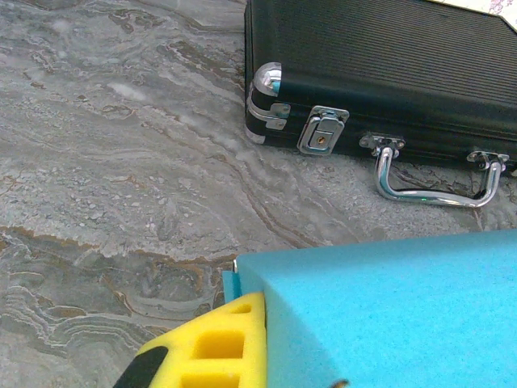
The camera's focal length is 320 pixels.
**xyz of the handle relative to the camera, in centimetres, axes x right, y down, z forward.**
(13.0, 0.2, 24.1)

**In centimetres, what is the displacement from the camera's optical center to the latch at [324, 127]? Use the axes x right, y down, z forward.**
(4.2, -4.6, 21.7)

